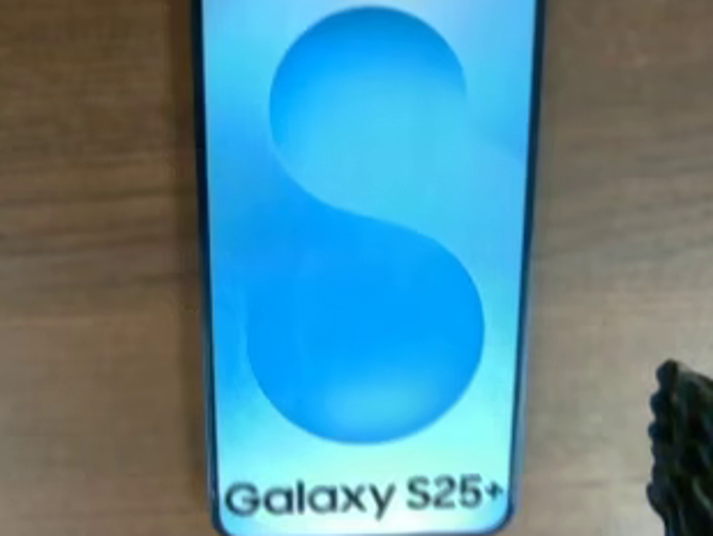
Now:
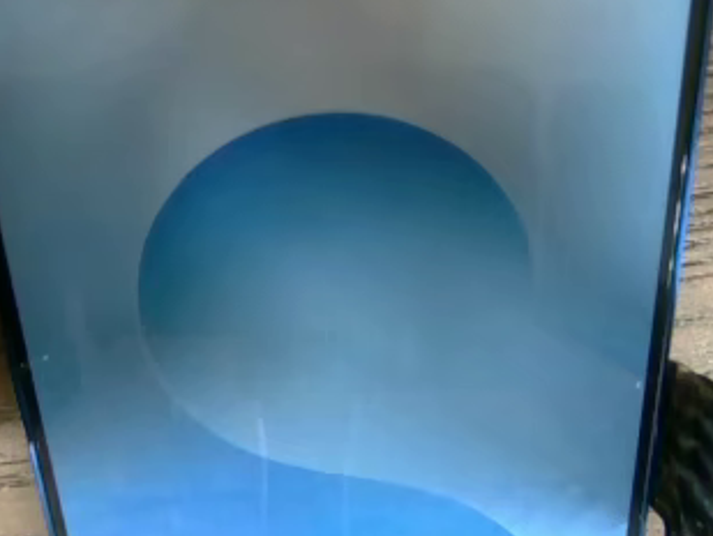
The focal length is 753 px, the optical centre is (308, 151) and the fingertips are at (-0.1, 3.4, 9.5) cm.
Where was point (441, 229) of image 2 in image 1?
[426, 71]
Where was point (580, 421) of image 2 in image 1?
[496, 188]
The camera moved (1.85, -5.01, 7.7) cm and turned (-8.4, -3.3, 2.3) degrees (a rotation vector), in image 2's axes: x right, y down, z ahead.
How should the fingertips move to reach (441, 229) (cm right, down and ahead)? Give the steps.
In image 1: (426, 71)
Lens distortion: small
Corrected for the turn = (426, 71) rotated by (8.4, 3.3, -2.3) degrees = (469, -51)
Disparity in y = -51 - 229 = -280 px
Pixels from centre = -51 - 151 = -202 px
Depth = (focal length × move down - pixels from centre × move ahead) / disparity = (753 × (-5.01) - (-202) × 7.7) / (-280) = (-3772.53 - (-1555.4)) / (-280) = -2217.13 / (-280) = 7.9 cm
Right of the camera = (x - centre x) × depth / focal length = (441 - 308) × 7.9 / 753 = 1.4 cm
Down from the camera = (y - centre y) × depth / focal length = (229 - 151) × 7.9 / 753 = 0.8 cm
Offset = (right, down, depth) - fingertips = (1.4, 0.8, 7.9) - (-0.1, 3.4, 9.5) = (1.5, -2.6, -1.6) cm
Between the fingers? no
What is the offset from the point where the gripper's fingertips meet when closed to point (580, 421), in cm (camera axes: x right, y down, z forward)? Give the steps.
In image 1: (496, 188)
Lens distortion: small
Corrected for the turn = (496, 188) rotated by (8.4, 3.3, -2.3) degrees = (543, 68)
Disparity in y = 68 - 421 = -353 px
Pixels from centre = 68 - 151 = -83 px
Depth = (focal length × move down - pixels from centre × move ahead) / disparity = (753 × (-5.01) - (-83) × 7.7) / (-353) = (-3772.53 - (-639.1)) / (-353) = -3133.43 / (-353) = 8.9 cm
Right of the camera = (x - centre x) × depth / focal length = (580 - 308) × 8.9 / 753 = 3.2 cm
Down from the camera = (y - centre y) × depth / focal length = (421 - 151) × 8.9 / 753 = 3.2 cm
Offset = (right, down, depth) - fingertips = (3.2, 3.2, 8.9) - (-0.1, 3.4, 9.5) = (3.3, -0.2, -0.6) cm
Between the fingers? maybe
